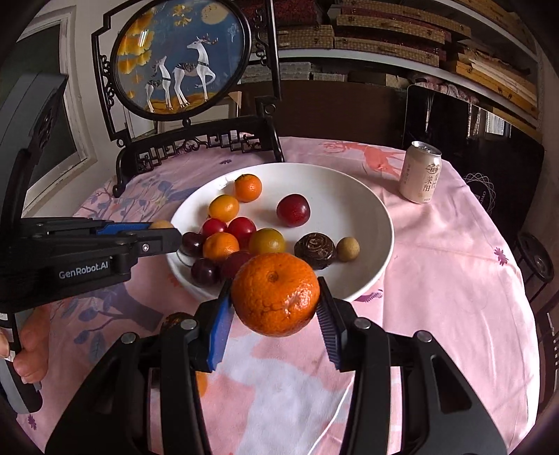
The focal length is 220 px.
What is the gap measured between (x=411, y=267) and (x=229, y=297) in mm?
198

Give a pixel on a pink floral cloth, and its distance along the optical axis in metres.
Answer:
[436, 280], 0.182 metres

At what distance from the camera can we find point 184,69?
311 millimetres

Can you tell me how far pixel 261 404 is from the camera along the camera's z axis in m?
0.12

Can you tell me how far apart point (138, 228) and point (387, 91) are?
1.07 m

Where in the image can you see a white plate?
[349,195]

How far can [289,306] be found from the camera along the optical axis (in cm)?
9.1

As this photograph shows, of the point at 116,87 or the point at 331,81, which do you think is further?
the point at 331,81

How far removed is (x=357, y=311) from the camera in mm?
173

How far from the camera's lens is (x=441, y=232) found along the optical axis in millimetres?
229

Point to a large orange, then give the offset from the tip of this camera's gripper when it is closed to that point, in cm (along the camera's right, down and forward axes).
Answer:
(275,294), offset (-0.1, -0.8, -3.7)

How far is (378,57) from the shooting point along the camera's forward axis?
2.239 ft

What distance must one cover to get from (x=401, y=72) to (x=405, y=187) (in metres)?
0.97

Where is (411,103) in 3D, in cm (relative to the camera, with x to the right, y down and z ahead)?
(58.3, -54.0, 68.2)

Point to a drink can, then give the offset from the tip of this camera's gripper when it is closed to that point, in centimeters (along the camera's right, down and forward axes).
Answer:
(421, 172), offset (21.4, -12.1, 13.1)

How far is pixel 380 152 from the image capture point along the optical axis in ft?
1.46

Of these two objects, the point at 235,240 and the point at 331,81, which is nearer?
the point at 235,240

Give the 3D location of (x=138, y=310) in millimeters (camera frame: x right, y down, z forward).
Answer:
(-145, 86, 181)

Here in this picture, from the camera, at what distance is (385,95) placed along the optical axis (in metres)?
0.76

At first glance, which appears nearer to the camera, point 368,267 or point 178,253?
point 368,267

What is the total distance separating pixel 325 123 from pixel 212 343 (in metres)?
1.07

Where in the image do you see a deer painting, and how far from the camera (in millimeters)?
(182, 67), 306 millimeters
